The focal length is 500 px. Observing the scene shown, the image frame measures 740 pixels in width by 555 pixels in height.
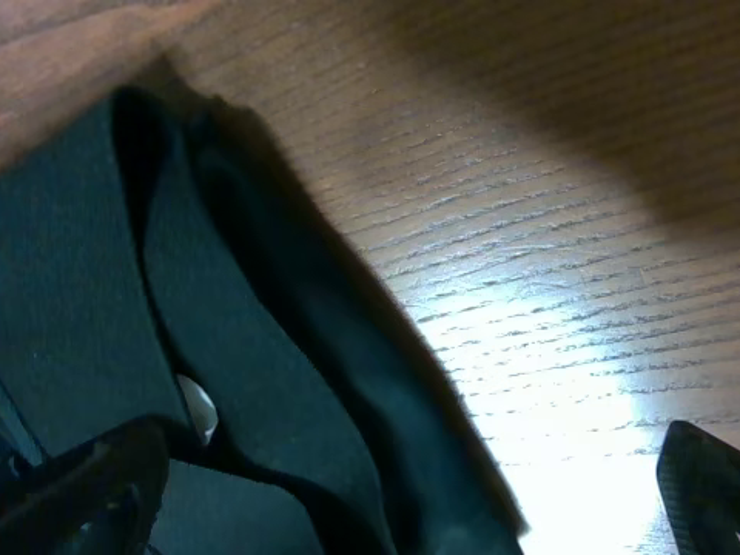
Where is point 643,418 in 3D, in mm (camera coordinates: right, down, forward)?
(82, 42, 143)

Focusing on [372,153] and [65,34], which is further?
[65,34]

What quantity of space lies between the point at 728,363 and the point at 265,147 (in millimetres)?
150

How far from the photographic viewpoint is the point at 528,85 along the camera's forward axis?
12.8 cm

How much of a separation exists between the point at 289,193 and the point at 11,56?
0.111 meters

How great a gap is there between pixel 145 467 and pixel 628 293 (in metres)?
0.123

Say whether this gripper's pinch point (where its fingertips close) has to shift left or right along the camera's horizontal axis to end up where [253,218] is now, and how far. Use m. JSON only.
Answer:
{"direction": "left", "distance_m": 0.044}

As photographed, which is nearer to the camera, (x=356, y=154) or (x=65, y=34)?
(x=356, y=154)

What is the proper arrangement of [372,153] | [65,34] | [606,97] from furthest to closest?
[65,34]
[372,153]
[606,97]

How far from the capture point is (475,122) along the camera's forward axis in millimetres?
135

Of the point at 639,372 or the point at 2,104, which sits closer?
the point at 639,372

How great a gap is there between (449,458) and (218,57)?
14.7 centimetres

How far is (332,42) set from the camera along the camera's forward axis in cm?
14.2

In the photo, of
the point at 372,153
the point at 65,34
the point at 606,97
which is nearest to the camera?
the point at 606,97

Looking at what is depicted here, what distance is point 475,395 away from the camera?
0.160 meters

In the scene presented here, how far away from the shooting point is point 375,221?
0.505ft

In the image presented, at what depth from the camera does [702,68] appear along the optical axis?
0.113 metres

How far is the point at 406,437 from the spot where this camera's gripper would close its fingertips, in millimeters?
74

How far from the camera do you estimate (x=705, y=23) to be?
11.0 centimetres

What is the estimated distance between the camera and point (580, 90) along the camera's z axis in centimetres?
12.4

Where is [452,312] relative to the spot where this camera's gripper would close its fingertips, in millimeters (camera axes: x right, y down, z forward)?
(18, -24, 60)

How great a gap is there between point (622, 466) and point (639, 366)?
1.38 inches

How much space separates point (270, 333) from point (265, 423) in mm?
32

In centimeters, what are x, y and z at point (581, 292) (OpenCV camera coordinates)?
(6.1, 0.4, 13.8)

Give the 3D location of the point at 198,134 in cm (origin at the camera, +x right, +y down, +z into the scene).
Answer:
(-5.3, -4.4, 16.0)

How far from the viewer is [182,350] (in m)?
0.169

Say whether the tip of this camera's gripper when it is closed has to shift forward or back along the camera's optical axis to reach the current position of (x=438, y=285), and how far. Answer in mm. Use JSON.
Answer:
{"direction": "forward", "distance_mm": 58}
